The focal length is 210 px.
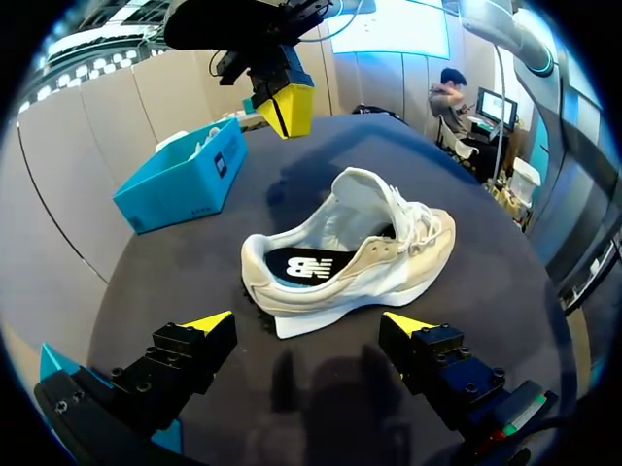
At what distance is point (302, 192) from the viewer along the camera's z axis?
0.426m

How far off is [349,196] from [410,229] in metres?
0.071

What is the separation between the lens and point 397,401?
5.95 inches

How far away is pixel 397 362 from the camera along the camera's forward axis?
0.259 feet

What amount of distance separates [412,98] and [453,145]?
657 mm

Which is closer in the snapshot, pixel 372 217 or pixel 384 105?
pixel 372 217

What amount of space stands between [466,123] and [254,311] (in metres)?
2.275

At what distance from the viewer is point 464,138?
51.96 inches

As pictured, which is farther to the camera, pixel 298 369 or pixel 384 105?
pixel 384 105

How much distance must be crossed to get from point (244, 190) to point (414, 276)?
0.415m

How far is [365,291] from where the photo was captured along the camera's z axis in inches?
7.56

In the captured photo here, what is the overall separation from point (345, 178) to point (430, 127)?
218.6 cm

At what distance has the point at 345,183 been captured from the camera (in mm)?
184

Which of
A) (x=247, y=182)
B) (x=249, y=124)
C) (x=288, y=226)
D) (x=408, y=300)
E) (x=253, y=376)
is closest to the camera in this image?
(x=253, y=376)

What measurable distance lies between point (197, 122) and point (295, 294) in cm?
275.1

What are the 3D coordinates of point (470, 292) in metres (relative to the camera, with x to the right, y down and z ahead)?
(0.228, 0.077, 0.216)

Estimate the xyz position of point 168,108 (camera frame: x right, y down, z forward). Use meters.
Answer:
(-1.636, -1.516, 1.614)

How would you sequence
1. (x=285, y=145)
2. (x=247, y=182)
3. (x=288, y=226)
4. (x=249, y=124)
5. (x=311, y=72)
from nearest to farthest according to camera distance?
(x=288, y=226), (x=247, y=182), (x=285, y=145), (x=311, y=72), (x=249, y=124)

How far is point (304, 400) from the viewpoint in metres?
0.170

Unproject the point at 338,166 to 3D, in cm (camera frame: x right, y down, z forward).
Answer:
(7.4, -17.9, 48.9)

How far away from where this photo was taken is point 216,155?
42.5 cm

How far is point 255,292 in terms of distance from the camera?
18.3cm

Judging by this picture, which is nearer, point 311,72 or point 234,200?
point 234,200
